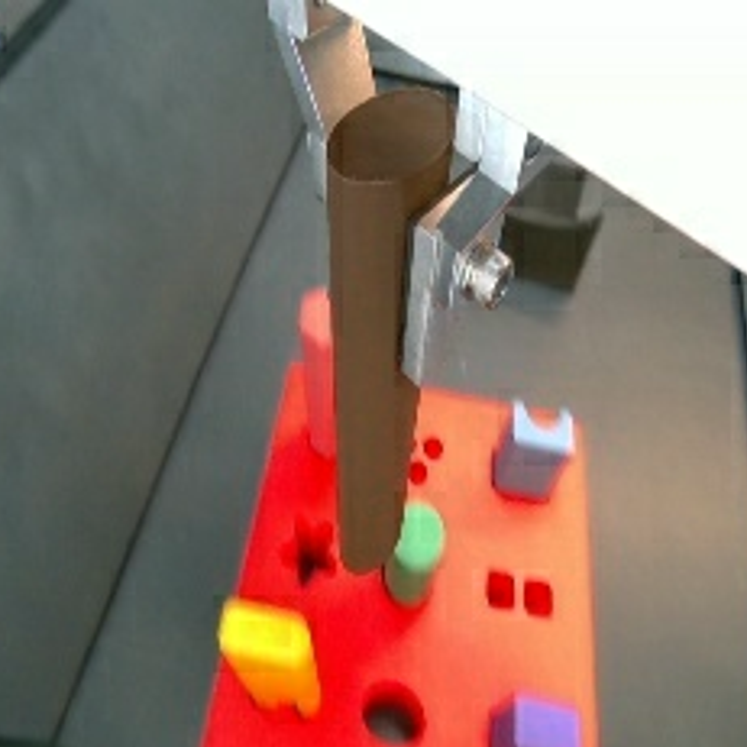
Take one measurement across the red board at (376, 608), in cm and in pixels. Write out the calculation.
Actual size ≈ 22.9 cm
Opposite edges: (239, 584), (592, 647)
Size in the image = sqrt((592 - 239)^2 + (647 - 584)^2) = 359 px
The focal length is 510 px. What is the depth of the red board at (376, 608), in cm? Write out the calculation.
Depth = focal length * actual size / size in the image = 510 * 22.9 / 359 = 32.5 cm
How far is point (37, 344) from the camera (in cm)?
35.7
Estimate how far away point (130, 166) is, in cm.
42.9
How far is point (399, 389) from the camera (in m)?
0.15
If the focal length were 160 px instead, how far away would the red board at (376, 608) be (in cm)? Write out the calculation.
Depth = focal length * actual size / size in the image = 160 * 22.9 / 359 = 10.2 cm
